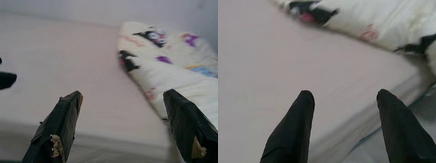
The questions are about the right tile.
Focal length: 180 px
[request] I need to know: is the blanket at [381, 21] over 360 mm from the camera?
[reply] yes
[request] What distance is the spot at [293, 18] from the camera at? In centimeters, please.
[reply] It's about 59.8 cm away.
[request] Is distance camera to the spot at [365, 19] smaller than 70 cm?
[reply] yes
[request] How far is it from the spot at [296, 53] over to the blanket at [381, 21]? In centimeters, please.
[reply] About 25.2 cm apart.
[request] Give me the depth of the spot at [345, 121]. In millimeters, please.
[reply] I'd say 405 mm.
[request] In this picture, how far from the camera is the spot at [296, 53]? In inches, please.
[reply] It's 20.1 in away.
